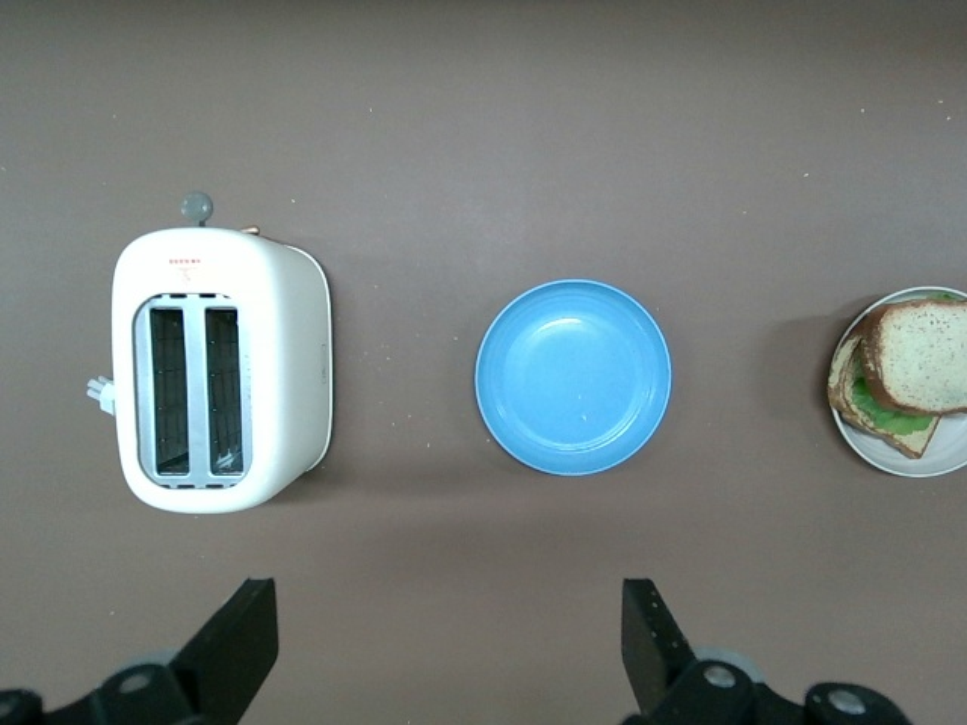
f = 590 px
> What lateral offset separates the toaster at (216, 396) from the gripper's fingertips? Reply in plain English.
Laterally, the toaster at (216, 396) lies away from the gripper tips by 20.7 cm to the left.
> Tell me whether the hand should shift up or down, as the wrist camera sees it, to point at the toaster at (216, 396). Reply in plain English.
To aim directly at the toaster at (216, 396), the end effector must shift, in its own camera frame, up.
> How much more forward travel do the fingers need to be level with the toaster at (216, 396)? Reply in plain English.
The along-axis distance from the fingertips to the toaster at (216, 396) works out to 30.3 cm.
